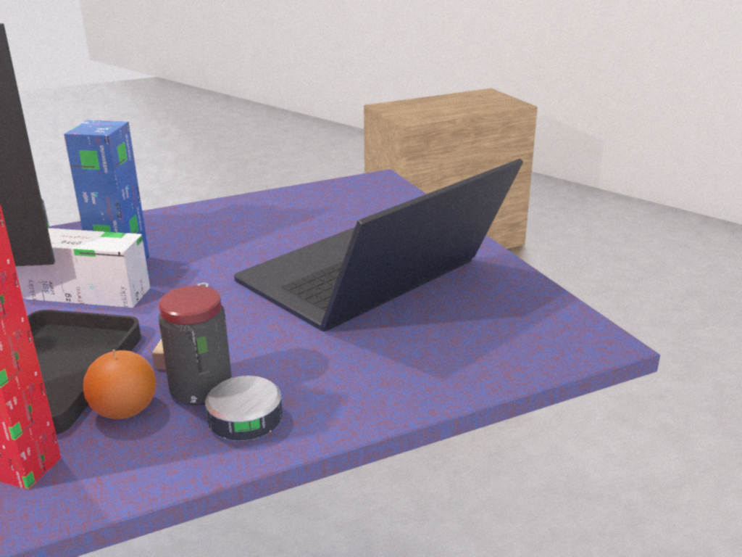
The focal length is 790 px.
- Which has the larger distance to the camera, the box near (106, 178) or the jar near (194, 342)?
- the box
- Which has the larger distance to the camera, the laptop near (384, 252) or the point at (171, 500)?
- the laptop near (384, 252)
- Which has the larger distance to the camera, the point at (38, 282) or the can near (243, 408)?
- the point at (38, 282)
- Which has the larger distance to the camera, the point at (424, 275) or the point at (585, 395)?
- the point at (585, 395)
- Which has the larger distance to the camera, the point at (428, 186) or the point at (558, 220)?
- the point at (558, 220)
- Tell me the distance from the camera to the point at (597, 531). Round it. Say it as you would aloud.
- one hundred sixty-five centimetres
- In the actual world, the point at (38, 282) is how far from the can near (243, 408)? Round it. Say it as you would aloud.
- forty-six centimetres
- So how far is the box near (106, 178) from the laptop near (384, 252)? Round it. Say it as you would aloud.
- forty-four centimetres
